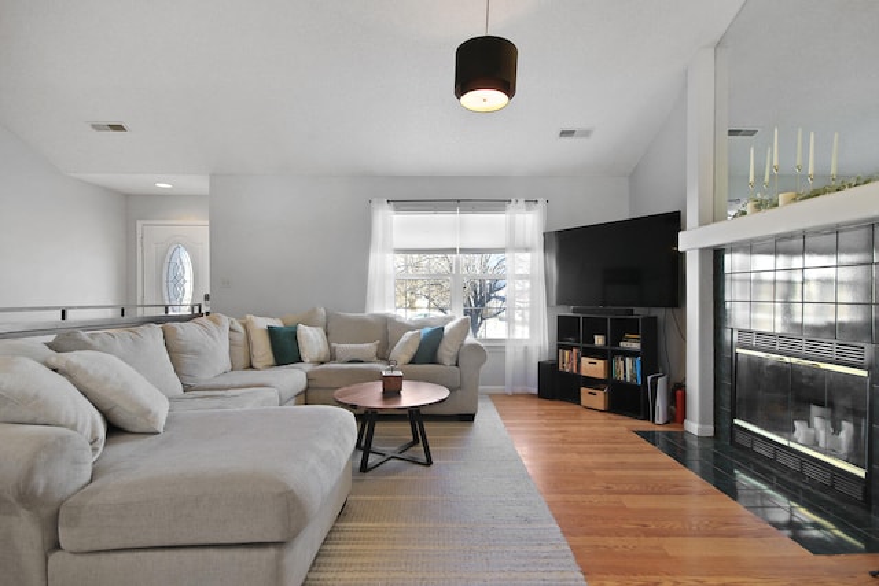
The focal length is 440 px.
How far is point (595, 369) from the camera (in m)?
4.145
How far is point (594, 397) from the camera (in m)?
4.121
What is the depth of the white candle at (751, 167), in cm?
292.4
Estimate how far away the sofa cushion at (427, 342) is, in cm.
390.5
